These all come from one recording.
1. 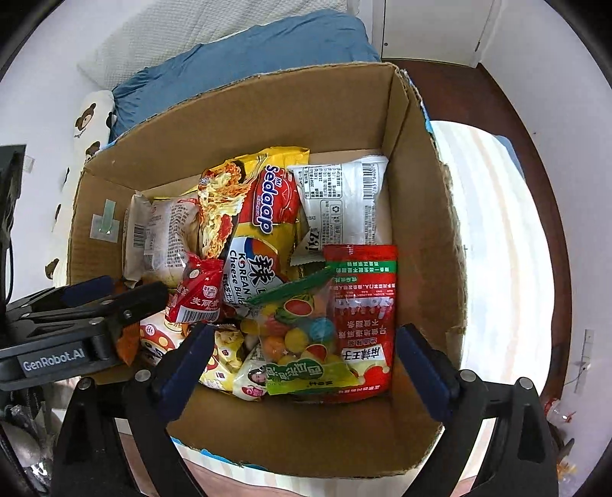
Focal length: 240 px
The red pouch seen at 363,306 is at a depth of 16.9 centimetres.
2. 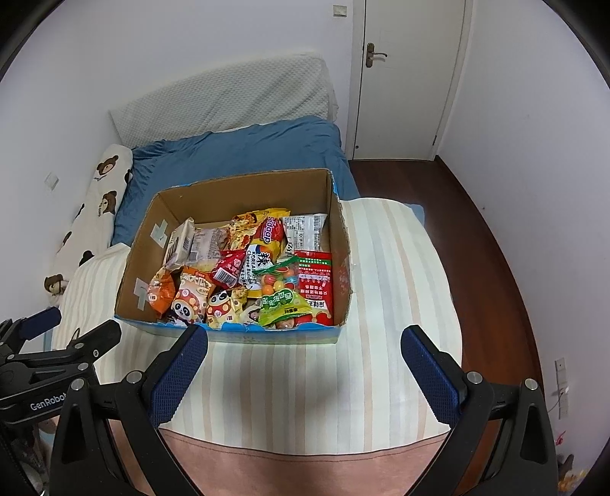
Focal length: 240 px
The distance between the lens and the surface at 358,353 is 31.8 centimetres.
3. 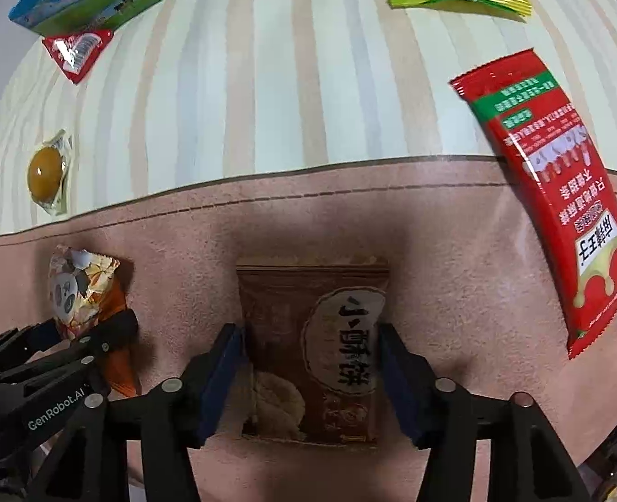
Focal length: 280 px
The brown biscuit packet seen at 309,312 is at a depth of 11.6 centimetres.
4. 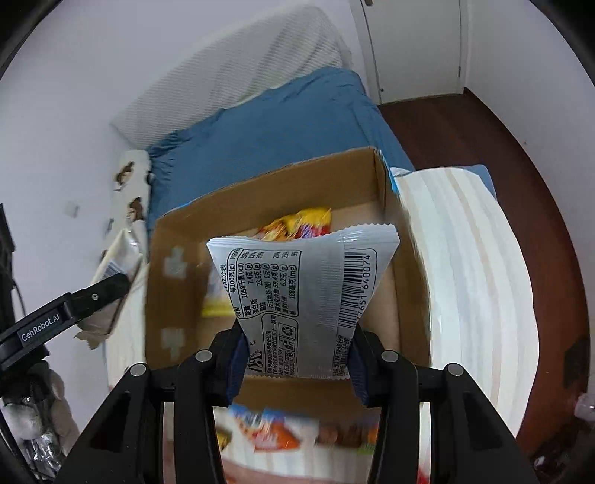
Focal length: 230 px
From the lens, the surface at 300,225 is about 29.0 centimetres away.
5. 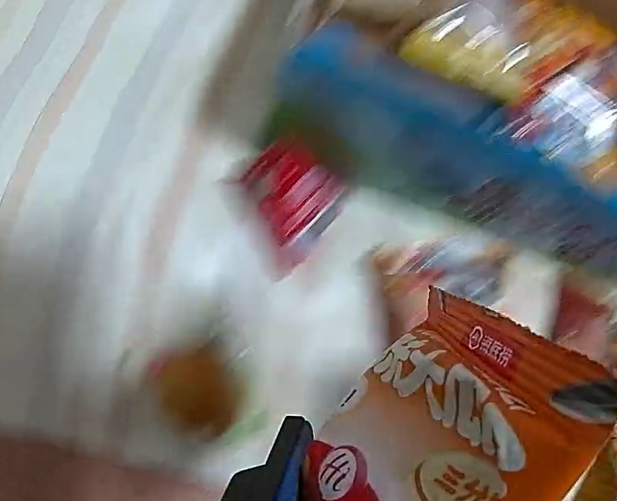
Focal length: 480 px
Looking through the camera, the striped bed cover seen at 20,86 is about 16.9 centimetres away.
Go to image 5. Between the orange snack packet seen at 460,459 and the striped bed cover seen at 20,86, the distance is 20.9 centimetres.
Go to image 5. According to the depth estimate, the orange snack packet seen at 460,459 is 7.2 centimetres from the camera.
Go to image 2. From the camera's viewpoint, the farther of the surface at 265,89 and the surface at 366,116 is the surface at 366,116.
